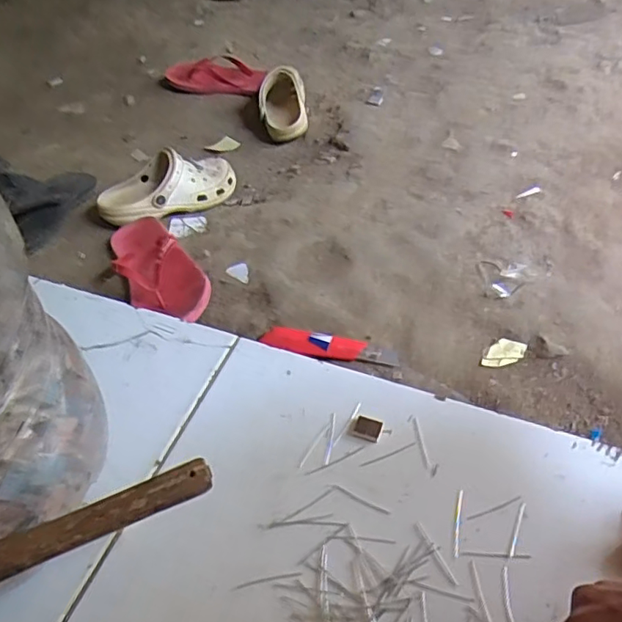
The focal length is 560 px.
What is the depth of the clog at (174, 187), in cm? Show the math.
Edges: (96, 199), (235, 173)
True size ≈ 24.0 cm
Apparent size = √((235 − 96)² + (199 − 173)²) = 141 px
Distance = focal length × true size / apparent size = 560 × 24.0 / 141 = 95.3 cm
